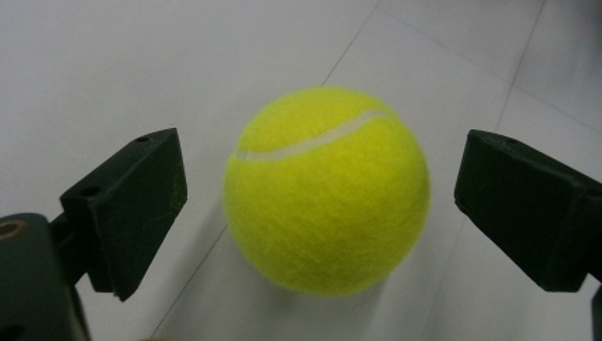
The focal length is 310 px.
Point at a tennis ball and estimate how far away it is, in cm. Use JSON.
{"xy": [327, 191], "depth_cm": 7.3}
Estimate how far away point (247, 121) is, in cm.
14.4
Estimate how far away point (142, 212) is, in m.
0.07
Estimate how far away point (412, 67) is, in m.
0.17
